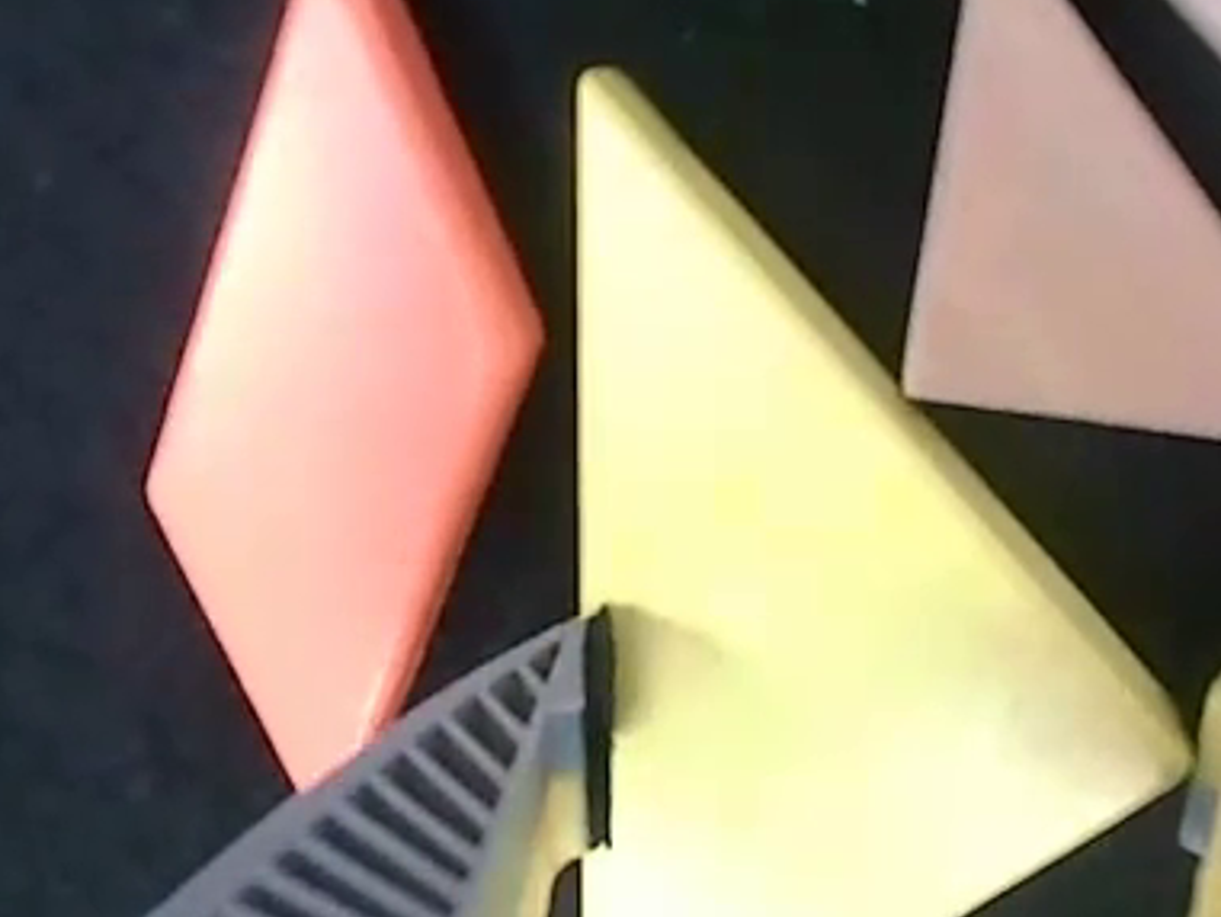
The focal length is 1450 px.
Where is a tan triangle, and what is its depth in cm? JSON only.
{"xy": [1088, 286], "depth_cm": 9.9}
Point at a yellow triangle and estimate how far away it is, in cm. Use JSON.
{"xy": [882, 716], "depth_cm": 11.1}
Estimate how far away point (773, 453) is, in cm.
10.5
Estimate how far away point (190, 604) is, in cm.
11.5
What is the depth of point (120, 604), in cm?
11.5
